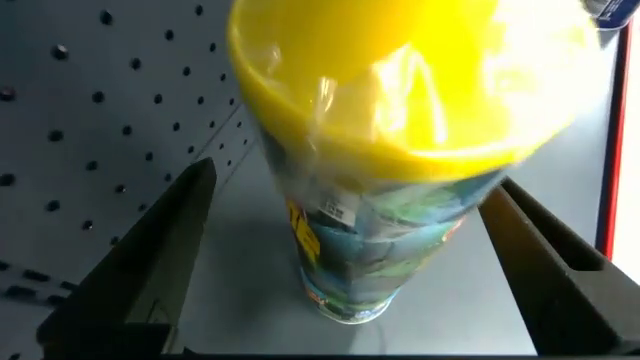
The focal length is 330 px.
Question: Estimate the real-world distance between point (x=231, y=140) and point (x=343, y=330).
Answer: Roughly 7in

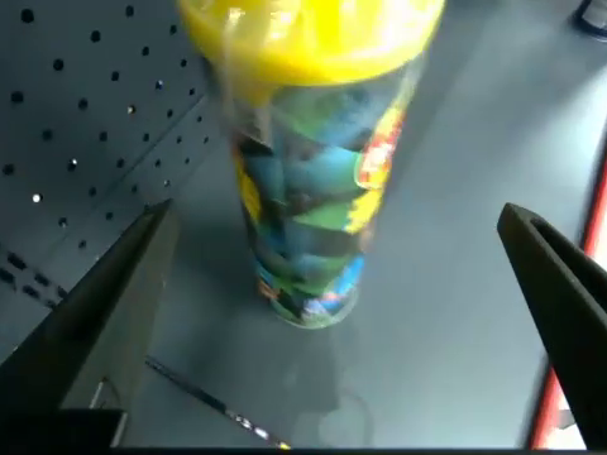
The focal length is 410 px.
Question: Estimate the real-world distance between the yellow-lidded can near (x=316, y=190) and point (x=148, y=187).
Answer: Roughly 8in

